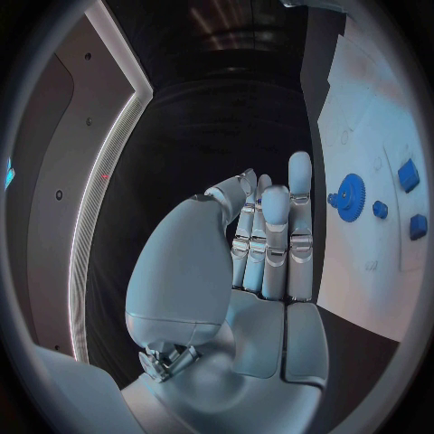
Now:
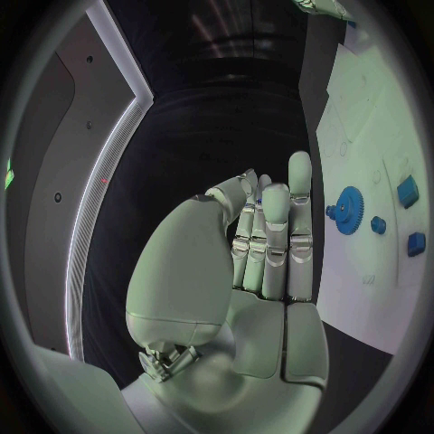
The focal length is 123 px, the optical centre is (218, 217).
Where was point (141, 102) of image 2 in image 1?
[141, 97]
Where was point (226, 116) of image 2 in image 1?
[227, 108]
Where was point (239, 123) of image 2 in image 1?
[240, 115]
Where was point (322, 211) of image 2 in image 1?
[324, 199]
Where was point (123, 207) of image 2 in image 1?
[125, 202]
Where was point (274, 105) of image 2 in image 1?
[275, 96]
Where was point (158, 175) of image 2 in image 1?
[159, 169]
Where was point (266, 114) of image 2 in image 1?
[267, 105]
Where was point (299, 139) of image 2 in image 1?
[301, 130]
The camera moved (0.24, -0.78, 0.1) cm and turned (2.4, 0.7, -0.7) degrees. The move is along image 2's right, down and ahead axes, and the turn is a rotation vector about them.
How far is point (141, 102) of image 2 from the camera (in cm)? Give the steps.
In image 1: (141, 97)
Lens distortion: too large to triangulate
Depth ≈ 112.8 cm
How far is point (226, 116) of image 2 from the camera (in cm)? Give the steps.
In image 1: (227, 108)
Lens distortion: too large to triangulate
Depth ≈ 82.7 cm
